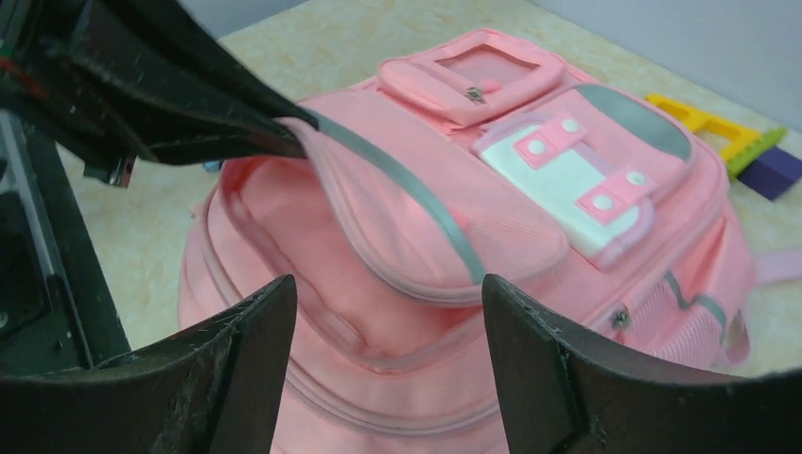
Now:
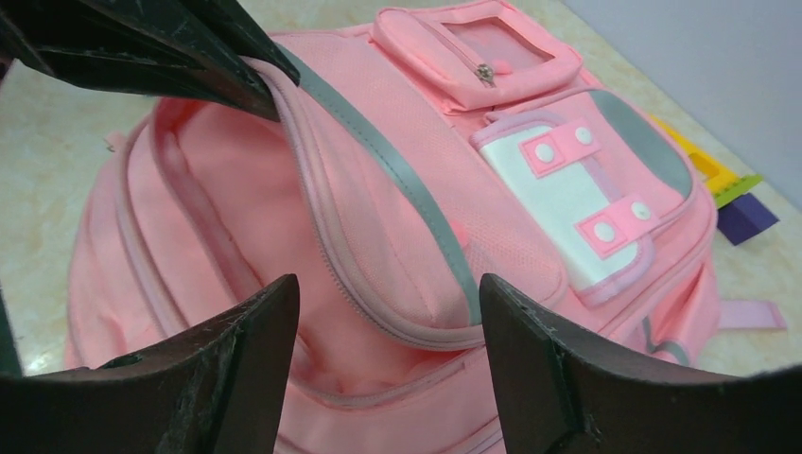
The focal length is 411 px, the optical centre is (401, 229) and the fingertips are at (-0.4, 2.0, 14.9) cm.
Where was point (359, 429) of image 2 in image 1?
[406, 389]
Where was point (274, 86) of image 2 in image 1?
[299, 133]
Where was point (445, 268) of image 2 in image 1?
[448, 244]
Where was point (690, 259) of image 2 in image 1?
[704, 216]
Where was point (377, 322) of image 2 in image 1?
[402, 291]
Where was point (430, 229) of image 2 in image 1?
[434, 219]
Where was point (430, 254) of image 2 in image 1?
[434, 236]
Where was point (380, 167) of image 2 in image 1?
[390, 180]
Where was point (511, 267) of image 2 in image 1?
[510, 240]
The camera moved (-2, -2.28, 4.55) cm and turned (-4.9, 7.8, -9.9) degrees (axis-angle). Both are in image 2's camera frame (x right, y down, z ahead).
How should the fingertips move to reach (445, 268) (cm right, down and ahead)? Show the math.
Match in image 1: (448, 244)
Lens distortion: small
With the camera's turn undone = (448, 244) rotated by (4.9, -7.8, 9.9) degrees = (392, 212)
Disparity in y = 212 - 268 = -56 px
Pixels from centre = 212 - 229 = -17 px
Depth = (focal length * move down - pixels from centre * move ahead) / disparity = (411 * (-2.28) - (-17) * 4.55) / (-56) = (-937.08 - (-77.35)) / (-56) = -859.73 / (-56) = 15.4 cm
Right of the camera = (x - centre x) * depth / focal length = (445 - 401) * 15.4 / 411 = 1.6 cm
Down from the camera = (y - centre y) * depth / focal length = (268 - 229) * 15.4 / 411 = 1.5 cm
From the fingertips = (right, down, depth) - fingertips = (1.6, 1.5, 15.4) - (-0.4, 2.0, 14.9) = (2.0, -0.5, 0.5) cm
Between the fingers? maybe
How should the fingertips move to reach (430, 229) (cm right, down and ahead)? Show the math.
Match in image 1: (434, 219)
Lens distortion: small
With the camera's turn undone = (434, 219) rotated by (4.9, -7.8, 9.9) degrees = (383, 185)
Disparity in x = 383 - 430 = -47 px
Pixels from centre = 383 - 401 = -18 px
Depth = (focal length * move right - pixels from centre * move ahead) / disparity = (411 * (-2) - (-18) * 4.55) / (-47) = (-822 - (-81.9)) / (-47) = -740.1 / (-47) = 15.7 cm
Right of the camera = (x - centre x) * depth / focal length = (430 - 401) * 15.7 / 411 = 1.1 cm
Down from the camera = (y - centre y) * depth / focal length = (229 - 229) * 15.7 / 411 = 0.0 cm
From the fingertips = (right, down, depth) - fingertips = (1.1, 0.0, 15.7) - (-0.4, 2.0, 14.9) = (1.5, -2.0, 0.8) cm
Between the fingers? no
